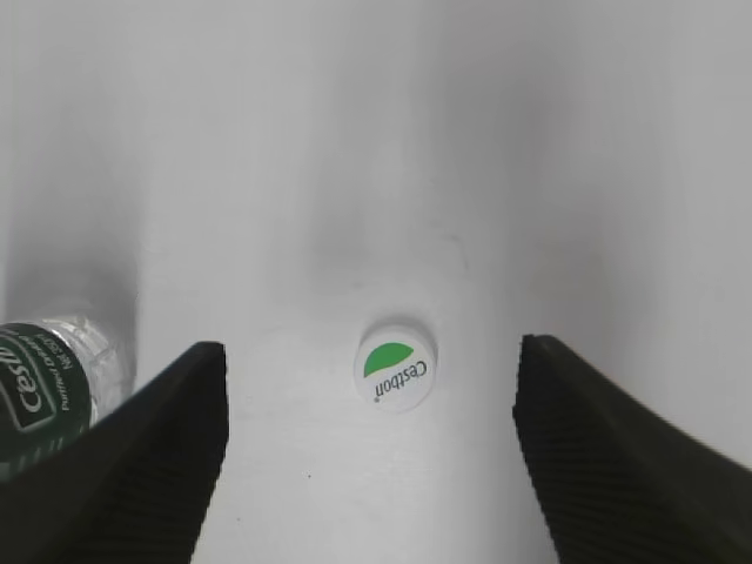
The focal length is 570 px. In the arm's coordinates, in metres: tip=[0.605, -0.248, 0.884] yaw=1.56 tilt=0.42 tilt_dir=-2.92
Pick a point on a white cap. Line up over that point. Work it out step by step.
White cap: pixel (395, 363)
Going straight down, the gripper lands at: (392, 328)
Error right in the image ≈ 0.001 m
Error up in the image ≈ -0.012 m
Image right, in the arm's axes = (cos(yaw), sin(yaw)) = (cos(1.56), sin(1.56)) = (0.011, 1.000)
Image up, in the arm's axes = (-sin(yaw), cos(yaw)) = (-1.000, 0.011)
Move = error right × image right + error up × image up = 0.001 × (0.011, 1.000) + (-0.012) × (-1.000, 0.011) = (0.012, 0.001) m
Goal = tip + move = (0.605, -0.248) + (0.012, 0.001) = (0.617, -0.247) m
Length of the move = √(0.012² + 0.001²) = 0.012 m
Already lined up (within 0.02 m)? 0.012 < 0.02, so yes
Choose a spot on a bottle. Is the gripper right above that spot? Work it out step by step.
Bottle: pixel (66, 375)
Going straight down, the gripper lands at: (392, 328)
Error right in the image ≈ -0.106 m
Error up in the image ≈ -0.013 m
Image right, in the arm's axes = (cos(yaw), sin(yaw)) = (cos(1.56), sin(1.56)) = (0.011, 1.000)
Image up, in the arm's axes = (-sin(yaw), cos(yaw)) = (-1.000, 0.011)
Move = error right × image right + error up × image up = -0.106 × (0.011, 1.000) + (-0.013) × (-1.000, 0.011) = (0.012, -0.106) m
Goal = tip + move = (0.605, -0.248) + (0.012, -0.106) = (0.617, -0.354) m
Length of the move = √(0.012² + (-0.106)²) = 0.107 m
Lined up (within 0.02 m)? 0.107 ≥ 0.02, so no
